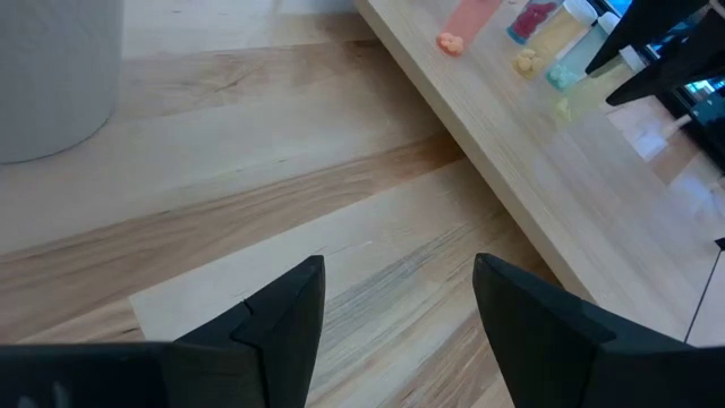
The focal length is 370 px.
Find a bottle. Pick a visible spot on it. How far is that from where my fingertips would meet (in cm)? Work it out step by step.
Where the fingertips would meet: pixel (399, 271), depth ≈ 11.0 cm
Bottle: pixel (572, 20), depth ≈ 26.8 cm
Ahead = object depth - fingertip depth = 26.8 - 11.0 = 15.8 cm
Right of the fingertips ≈ 14.2 cm
Down from the fingertips ≈ -15.6 cm
Distance = sqrt(ahead^2 + right^2 + down^2) = sqrt(15.8^2 + 14.2^2 + (-15.6)^2) = 26.4 cm
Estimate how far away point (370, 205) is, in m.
0.236
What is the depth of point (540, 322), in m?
0.072
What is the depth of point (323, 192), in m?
0.225
